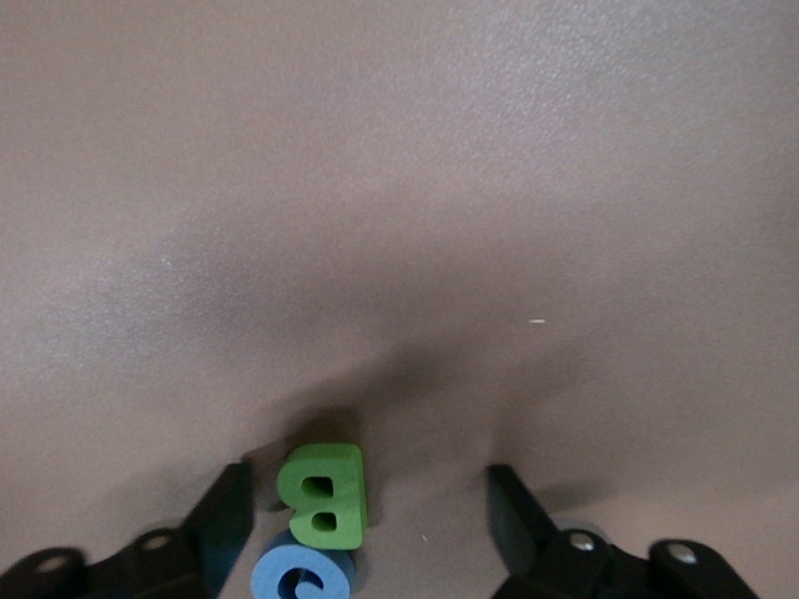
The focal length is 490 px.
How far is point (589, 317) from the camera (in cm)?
13.0
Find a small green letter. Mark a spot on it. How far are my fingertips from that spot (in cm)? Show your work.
Where the fingertips would meet: at (370, 477), depth ≈ 16.4 cm
Small green letter: at (320, 479), depth ≈ 14.6 cm
Forward = object depth − fingertip depth = 14.6 − 16.4 = -1.8 cm
Right of the fingertips ≈ -1.4 cm
Down from the fingertips ≈ -0.6 cm
Total distance = √(forward² + right² + down²) = √((-1.8)² + (-1.4)² + (-0.6)²) = 2.4 cm
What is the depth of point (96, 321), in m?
0.142
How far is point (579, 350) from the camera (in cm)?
13.2
